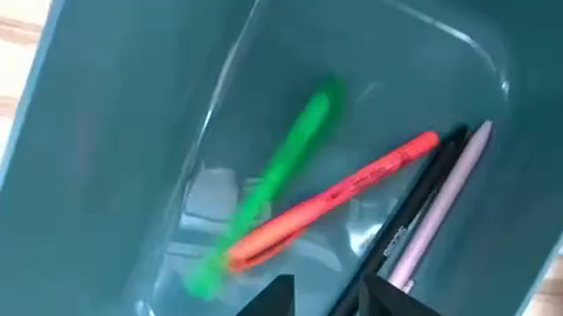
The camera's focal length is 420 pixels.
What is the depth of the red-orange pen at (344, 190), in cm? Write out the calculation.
Actual span ≈ 13.7 cm
Opposite edges: (227, 264), (436, 134)
Span in the image = √((436 − 227)² + (264 − 134)²) = 246 px
Distance from the camera = focal length × actual span ÷ span in the image = 420 × 13.7 ÷ 246 = 23.4 cm
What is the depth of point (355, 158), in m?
0.237
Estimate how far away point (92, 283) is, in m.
0.202
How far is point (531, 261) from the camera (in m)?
0.174
